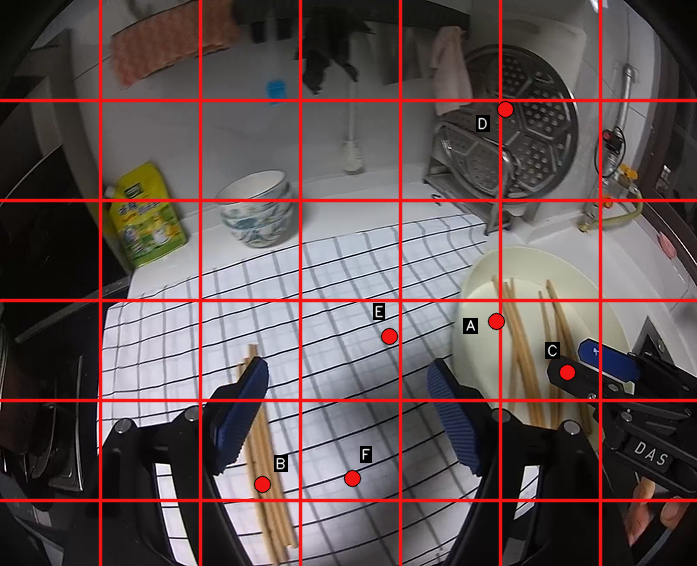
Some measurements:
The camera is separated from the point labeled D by 31 centimeters.
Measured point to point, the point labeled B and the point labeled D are 62 centimeters apart.
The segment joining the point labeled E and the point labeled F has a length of 17 centimeters.
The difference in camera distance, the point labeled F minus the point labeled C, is 10 centimeters.
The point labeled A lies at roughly 30 centimeters from the camera.
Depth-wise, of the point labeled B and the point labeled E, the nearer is the point labeled B.
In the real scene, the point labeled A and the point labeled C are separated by 21 centimeters, point to point.
